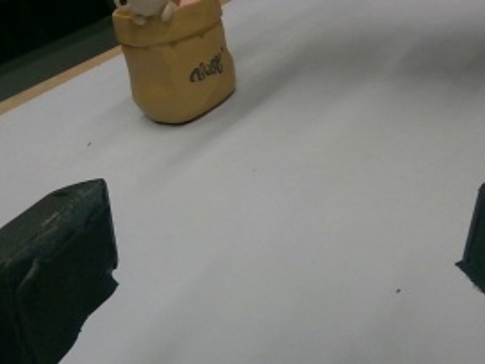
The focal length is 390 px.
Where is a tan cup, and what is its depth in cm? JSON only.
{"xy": [175, 70], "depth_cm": 27.0}
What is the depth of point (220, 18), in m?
0.283
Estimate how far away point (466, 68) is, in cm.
29.5
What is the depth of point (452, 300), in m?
0.156
